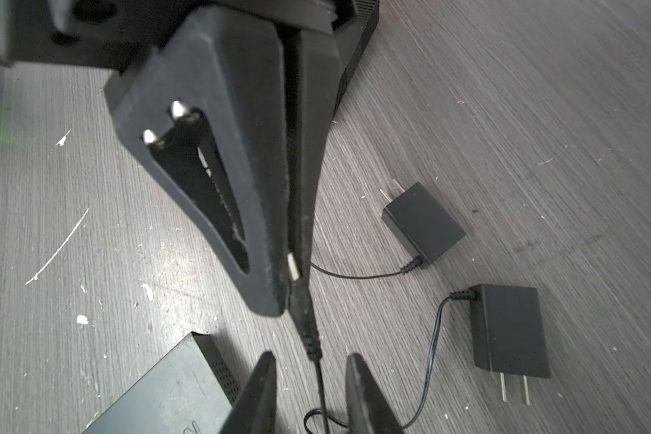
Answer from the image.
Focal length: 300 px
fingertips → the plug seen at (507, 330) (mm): 155
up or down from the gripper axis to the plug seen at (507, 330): down
